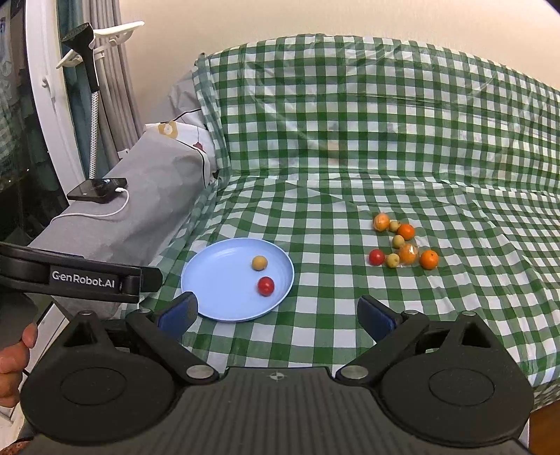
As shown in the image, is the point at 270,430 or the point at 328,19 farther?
the point at 328,19

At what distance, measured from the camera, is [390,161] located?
0.734 meters

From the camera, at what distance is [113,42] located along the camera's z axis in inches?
21.80

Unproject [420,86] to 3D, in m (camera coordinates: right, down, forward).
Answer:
(0.425, -0.441, 0.606)

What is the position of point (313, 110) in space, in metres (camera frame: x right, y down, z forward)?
(0.101, -0.363, 0.703)

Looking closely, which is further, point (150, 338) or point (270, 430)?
point (150, 338)

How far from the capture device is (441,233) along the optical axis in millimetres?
521

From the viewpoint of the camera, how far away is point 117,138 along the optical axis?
2.795 feet

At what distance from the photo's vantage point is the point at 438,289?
40.1cm

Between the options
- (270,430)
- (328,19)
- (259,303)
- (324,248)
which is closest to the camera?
(270,430)

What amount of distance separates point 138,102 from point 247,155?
0.671 meters

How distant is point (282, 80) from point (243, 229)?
0.467 m

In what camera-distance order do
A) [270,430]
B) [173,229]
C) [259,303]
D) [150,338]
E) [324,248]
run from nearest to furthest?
[270,430] → [150,338] → [259,303] → [324,248] → [173,229]

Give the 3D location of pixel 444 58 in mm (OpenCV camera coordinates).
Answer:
(510, -541, 547)

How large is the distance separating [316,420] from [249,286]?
16.31 inches

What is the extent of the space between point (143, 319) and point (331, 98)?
76.0 cm

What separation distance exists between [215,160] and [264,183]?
17.1cm

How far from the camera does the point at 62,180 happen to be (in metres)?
0.868

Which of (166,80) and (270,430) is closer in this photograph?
(270,430)

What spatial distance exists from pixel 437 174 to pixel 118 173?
2.956 feet

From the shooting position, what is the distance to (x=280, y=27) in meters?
0.694

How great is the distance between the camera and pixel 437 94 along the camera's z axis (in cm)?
60.2

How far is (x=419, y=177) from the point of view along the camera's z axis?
2.334 ft
